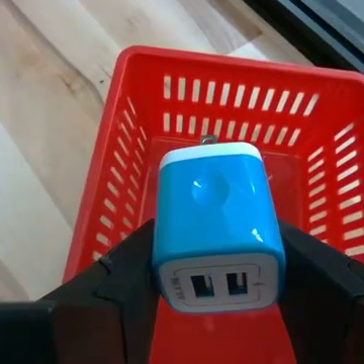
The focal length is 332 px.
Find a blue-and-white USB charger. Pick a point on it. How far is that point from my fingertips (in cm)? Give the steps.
Where the fingertips would meet: at (221, 237), depth ≈ 10.9 cm
Blue-and-white USB charger: at (215, 227), depth ≈ 8.0 cm
Ahead = object depth − fingertip depth = 8.0 − 10.9 = -2.9 cm
Right of the fingertips ≈ -0.4 cm
Down from the fingertips ≈ -0.7 cm
Total distance = √(ahead² + right² + down²) = √((-2.9)² + (-0.4)² + (-0.7)²) = 3.0 cm
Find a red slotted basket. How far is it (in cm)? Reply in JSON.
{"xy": [252, 111], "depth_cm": 16.6}
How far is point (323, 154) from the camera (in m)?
0.169
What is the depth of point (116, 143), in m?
0.137
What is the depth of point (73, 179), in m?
0.184
